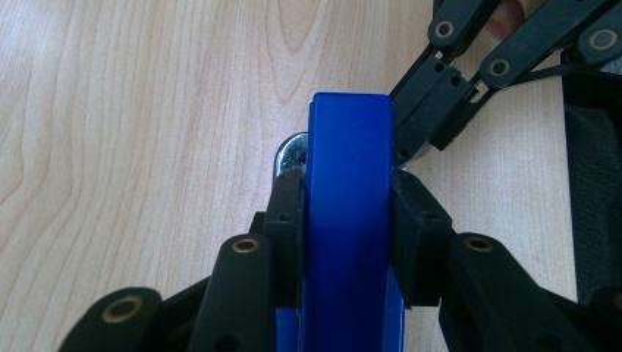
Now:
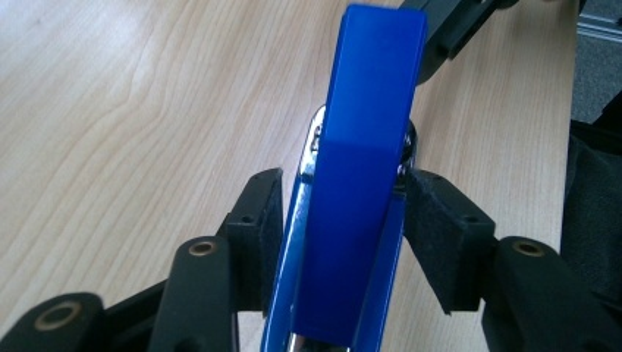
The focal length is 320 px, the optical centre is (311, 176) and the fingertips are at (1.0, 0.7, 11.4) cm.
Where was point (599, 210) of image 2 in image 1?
[591, 184]
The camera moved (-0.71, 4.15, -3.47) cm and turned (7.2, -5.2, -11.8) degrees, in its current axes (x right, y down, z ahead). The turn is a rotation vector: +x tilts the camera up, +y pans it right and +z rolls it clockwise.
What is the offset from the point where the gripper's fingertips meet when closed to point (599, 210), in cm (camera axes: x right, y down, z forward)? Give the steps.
In image 1: (591, 184)
Lens distortion: small
Corrected for the turn = (591, 184) rotated by (-7.2, 5.2, 11.8) degrees = (641, 294)
Shift in y = 294 - 210 = 84 px
Pixels from centre = 294 - 176 = 118 px
Depth = (focal length * move down - pixels from centre * move ahead) / shift = (320 * 4.15 - 118 * (-3.47)) / 84 = (1328 - (-409.46)) / 84 = 1737.46 / 84 = 20.7 cm
Right of the camera: about 18.9 cm
Down from the camera: about 2.2 cm
From the fingertips = (right, down, depth) - fingertips = (18.9, 2.2, 20.7) - (1.0, 0.7, 11.4) = (17.9, 1.5, 9.3) cm
Would closing now pinch that exact spot? no
